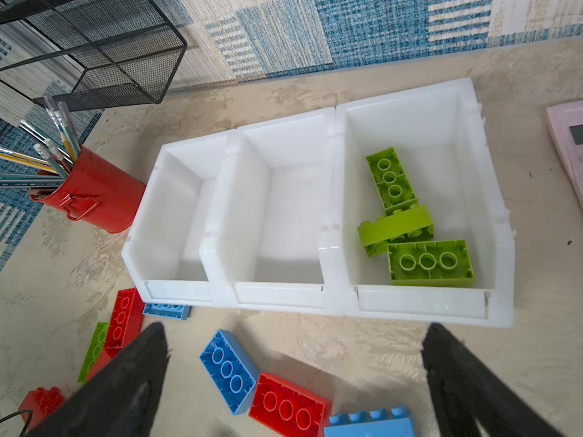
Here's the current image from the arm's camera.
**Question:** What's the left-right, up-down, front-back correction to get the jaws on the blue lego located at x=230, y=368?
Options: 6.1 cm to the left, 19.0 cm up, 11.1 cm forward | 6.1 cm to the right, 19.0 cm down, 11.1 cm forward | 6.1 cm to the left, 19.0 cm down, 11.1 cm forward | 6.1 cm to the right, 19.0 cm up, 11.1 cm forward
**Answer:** 6.1 cm to the left, 19.0 cm down, 11.1 cm forward

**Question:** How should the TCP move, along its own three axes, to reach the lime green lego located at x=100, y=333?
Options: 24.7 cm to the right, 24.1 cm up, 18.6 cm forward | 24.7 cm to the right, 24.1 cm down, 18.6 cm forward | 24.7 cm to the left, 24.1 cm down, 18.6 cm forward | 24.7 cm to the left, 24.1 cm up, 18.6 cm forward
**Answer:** 24.7 cm to the left, 24.1 cm down, 18.6 cm forward

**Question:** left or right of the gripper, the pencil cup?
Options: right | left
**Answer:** left

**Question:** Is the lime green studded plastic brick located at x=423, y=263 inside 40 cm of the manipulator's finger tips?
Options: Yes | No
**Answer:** Yes

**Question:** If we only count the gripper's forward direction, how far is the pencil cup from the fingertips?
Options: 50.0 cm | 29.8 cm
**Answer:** 29.8 cm

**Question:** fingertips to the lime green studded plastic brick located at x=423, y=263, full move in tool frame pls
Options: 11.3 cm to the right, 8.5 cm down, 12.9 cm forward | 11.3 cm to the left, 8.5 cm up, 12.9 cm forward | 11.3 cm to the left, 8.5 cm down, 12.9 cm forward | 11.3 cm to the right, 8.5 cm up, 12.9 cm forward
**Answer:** 11.3 cm to the right, 8.5 cm down, 12.9 cm forward

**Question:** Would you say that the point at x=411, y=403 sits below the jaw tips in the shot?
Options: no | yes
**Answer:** yes

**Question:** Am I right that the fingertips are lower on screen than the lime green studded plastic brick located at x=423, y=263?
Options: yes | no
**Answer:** yes

